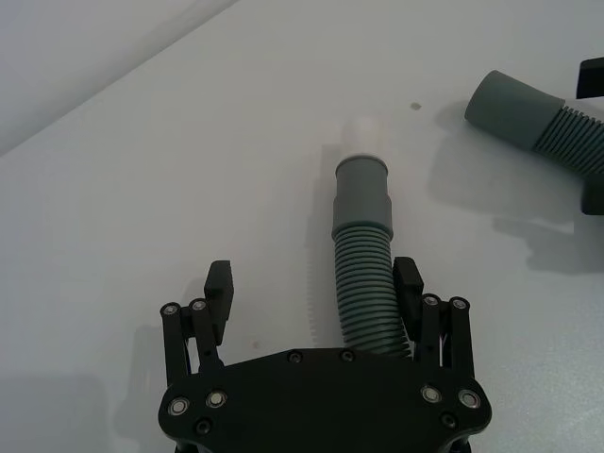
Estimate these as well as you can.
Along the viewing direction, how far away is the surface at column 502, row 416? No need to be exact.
Roughly 12 centimeters
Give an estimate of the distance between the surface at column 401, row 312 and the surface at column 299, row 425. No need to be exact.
Roughly 7 centimeters
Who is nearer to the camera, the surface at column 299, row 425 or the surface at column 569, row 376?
The surface at column 299, row 425
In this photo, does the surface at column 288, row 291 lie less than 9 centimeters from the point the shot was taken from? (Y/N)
N
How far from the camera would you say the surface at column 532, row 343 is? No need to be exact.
Roughly 14 centimeters
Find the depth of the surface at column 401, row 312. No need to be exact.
Roughly 14 centimeters
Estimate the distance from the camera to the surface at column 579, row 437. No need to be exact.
Roughly 12 centimeters
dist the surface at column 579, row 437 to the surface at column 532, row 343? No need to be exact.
Roughly 3 centimeters
